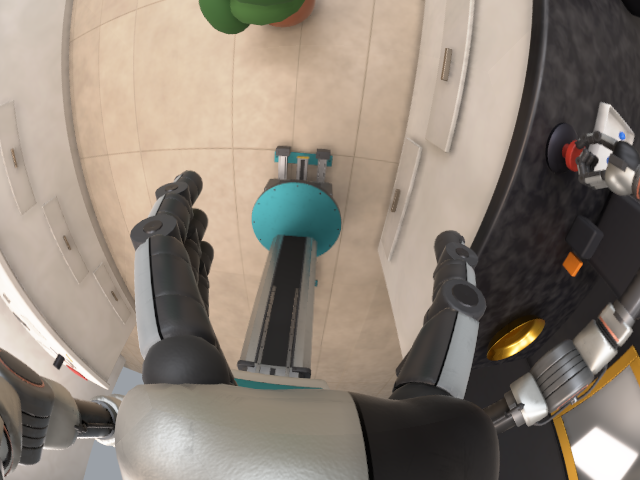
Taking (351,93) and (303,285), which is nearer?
(303,285)

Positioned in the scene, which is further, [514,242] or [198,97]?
[198,97]

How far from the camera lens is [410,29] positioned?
818 millimetres

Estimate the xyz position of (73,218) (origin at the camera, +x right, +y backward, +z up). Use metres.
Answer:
(-1.816, -1.180, 0.158)

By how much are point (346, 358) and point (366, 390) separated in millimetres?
1088

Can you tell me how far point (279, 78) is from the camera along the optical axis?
994mm

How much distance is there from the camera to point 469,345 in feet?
0.22

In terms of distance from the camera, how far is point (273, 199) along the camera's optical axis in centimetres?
109.6

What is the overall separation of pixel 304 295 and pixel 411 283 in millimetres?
434

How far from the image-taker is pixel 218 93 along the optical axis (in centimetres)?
102.3

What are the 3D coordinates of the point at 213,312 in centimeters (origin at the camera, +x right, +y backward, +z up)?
(-94.2, -199.7, -64.2)

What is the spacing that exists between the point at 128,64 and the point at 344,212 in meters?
1.59

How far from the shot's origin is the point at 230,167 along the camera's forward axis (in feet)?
4.13

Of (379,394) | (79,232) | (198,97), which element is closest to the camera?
(198,97)

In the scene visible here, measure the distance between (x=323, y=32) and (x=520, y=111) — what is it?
95.0 cm

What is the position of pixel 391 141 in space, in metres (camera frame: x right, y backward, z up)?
(0.364, -1.162, 0.502)

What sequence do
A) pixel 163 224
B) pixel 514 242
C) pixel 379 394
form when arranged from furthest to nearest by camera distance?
1. pixel 379 394
2. pixel 514 242
3. pixel 163 224

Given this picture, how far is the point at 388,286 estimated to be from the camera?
1.25m

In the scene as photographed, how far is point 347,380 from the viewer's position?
8.960 ft

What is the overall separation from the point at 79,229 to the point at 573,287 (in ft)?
9.50

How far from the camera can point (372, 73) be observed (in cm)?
96.9

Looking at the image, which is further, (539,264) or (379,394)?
(379,394)

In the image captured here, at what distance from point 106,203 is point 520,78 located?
2303 mm
